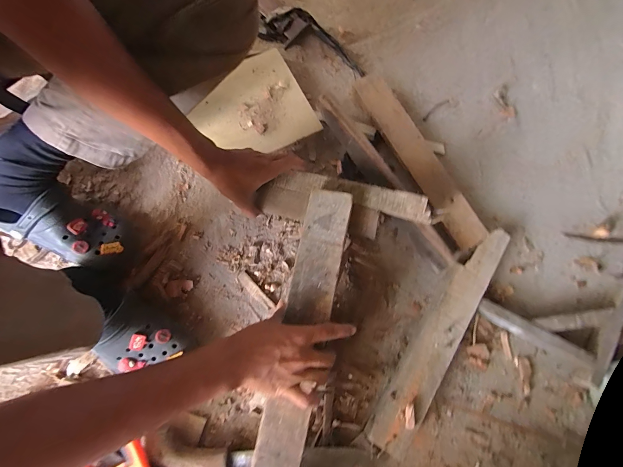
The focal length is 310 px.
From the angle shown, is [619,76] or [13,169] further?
[619,76]

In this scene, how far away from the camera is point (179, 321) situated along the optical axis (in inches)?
20.59

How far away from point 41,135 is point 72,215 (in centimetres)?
12.2

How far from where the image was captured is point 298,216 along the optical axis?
488mm

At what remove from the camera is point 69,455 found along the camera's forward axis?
9.60 inches

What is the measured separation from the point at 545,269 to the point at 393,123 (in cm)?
38.5

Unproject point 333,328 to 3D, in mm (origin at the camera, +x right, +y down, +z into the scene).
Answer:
(29, 123, 396)

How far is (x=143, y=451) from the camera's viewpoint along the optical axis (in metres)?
0.440

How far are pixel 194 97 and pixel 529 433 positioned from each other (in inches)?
29.43

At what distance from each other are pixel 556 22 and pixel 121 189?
98.1 cm

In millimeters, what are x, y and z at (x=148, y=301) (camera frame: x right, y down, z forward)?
(-279, 116, 523)

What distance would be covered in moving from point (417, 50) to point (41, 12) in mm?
624

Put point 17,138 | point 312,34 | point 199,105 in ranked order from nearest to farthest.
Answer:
point 17,138
point 199,105
point 312,34

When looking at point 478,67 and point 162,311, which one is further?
point 478,67

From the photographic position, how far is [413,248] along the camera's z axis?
0.554m

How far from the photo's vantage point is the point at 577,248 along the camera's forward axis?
0.562 metres

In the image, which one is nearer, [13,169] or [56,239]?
[13,169]

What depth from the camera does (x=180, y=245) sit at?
552mm

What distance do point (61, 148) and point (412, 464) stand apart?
710 millimetres

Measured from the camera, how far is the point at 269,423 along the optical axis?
398mm

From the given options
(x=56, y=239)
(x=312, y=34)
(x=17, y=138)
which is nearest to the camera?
(x=17, y=138)

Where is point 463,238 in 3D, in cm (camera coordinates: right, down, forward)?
(26.5, 0.9, 53.2)

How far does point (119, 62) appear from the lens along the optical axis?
336 mm
